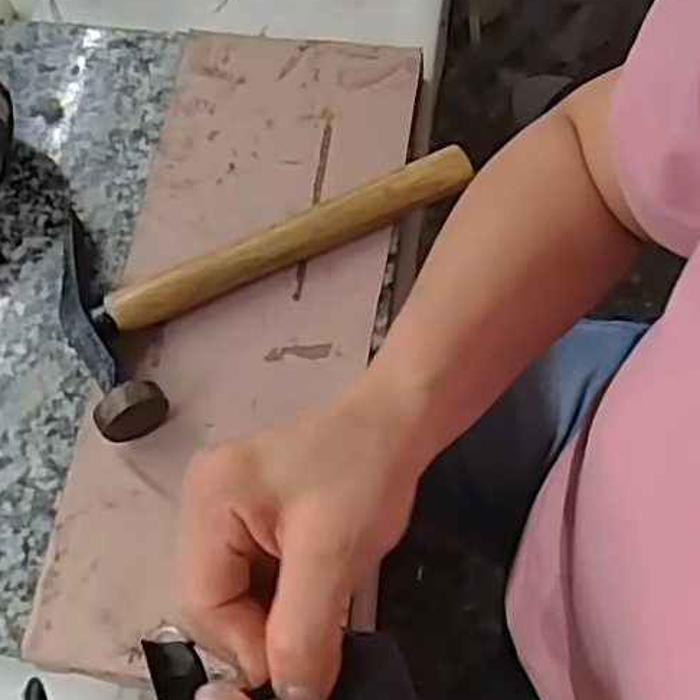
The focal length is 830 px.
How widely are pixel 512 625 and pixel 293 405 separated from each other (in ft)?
0.609

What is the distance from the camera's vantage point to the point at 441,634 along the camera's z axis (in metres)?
1.068

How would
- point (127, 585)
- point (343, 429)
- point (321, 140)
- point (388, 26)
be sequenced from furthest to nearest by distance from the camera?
point (388, 26), point (321, 140), point (127, 585), point (343, 429)

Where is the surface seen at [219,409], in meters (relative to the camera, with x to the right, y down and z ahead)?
(-0.069, 0.032, 0.441)

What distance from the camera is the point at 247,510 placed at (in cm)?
26.2

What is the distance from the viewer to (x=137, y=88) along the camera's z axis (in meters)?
0.525

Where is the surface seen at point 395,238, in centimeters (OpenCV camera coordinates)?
(2.6, -6.3, 47.4)

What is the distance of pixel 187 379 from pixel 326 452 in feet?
0.638

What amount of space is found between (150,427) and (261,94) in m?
0.218

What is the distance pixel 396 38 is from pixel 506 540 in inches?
14.19

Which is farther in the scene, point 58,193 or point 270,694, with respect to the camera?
point 58,193

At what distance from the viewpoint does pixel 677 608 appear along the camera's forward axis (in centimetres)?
26.0

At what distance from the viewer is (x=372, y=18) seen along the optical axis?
22.55 inches

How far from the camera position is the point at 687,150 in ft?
0.987

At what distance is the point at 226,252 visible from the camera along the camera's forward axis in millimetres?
451

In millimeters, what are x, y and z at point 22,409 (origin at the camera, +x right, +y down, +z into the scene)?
(-175, 32, 448)

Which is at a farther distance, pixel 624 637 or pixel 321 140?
pixel 321 140

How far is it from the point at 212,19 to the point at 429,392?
1.284ft

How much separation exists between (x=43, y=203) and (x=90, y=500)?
18.2 cm

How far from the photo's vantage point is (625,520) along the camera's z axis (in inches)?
11.51

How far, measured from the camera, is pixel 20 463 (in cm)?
43.7

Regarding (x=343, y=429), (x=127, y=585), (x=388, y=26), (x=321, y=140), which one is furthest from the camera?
(x=388, y=26)
